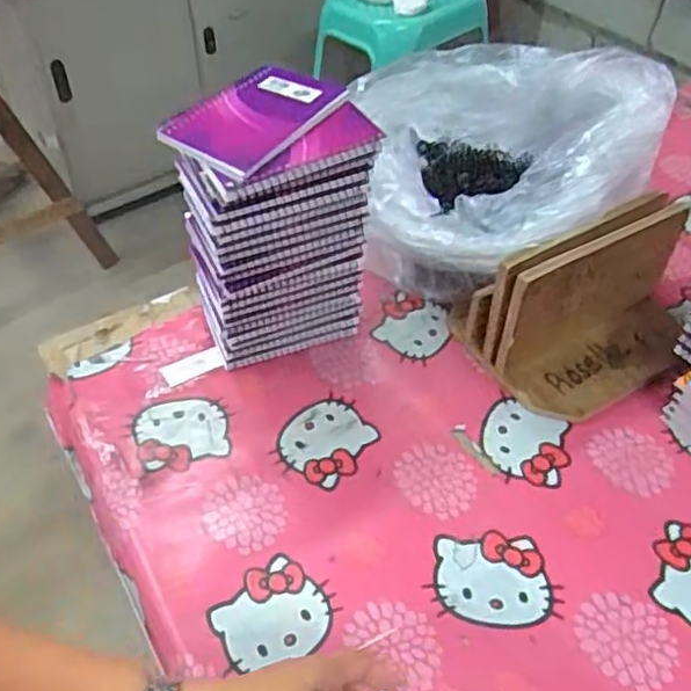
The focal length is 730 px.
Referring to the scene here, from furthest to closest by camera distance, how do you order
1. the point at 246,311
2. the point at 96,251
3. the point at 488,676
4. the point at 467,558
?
the point at 96,251 → the point at 246,311 → the point at 467,558 → the point at 488,676

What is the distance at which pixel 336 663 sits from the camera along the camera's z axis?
420 millimetres

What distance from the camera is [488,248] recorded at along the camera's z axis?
0.608m

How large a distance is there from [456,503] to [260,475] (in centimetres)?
15.9

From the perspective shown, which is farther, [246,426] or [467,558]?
[246,426]

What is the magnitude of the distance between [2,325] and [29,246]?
0.204 m

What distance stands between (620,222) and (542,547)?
0.902 feet

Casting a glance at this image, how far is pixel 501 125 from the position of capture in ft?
2.477

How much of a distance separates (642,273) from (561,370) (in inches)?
4.39

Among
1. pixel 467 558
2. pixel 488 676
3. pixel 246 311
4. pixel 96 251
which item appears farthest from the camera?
pixel 96 251

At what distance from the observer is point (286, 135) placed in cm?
52.9

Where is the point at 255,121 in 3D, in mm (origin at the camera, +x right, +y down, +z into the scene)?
(-66, -165, 532)

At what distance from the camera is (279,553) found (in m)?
0.550

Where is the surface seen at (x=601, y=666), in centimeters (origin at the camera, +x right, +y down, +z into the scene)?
(17.1, 21.5, 50.2)

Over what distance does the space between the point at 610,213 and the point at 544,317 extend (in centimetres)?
10.4

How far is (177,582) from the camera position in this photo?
0.531 meters

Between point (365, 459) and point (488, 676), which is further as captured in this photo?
point (365, 459)

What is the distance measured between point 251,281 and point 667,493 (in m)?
0.372

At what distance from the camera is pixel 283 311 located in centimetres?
64.2

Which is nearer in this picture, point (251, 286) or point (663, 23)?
point (251, 286)

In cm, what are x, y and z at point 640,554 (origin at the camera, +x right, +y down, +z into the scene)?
(21.8, 15.5, 55.3)

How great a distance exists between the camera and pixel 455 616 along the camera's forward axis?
1.718 feet

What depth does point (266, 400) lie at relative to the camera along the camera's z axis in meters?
0.647
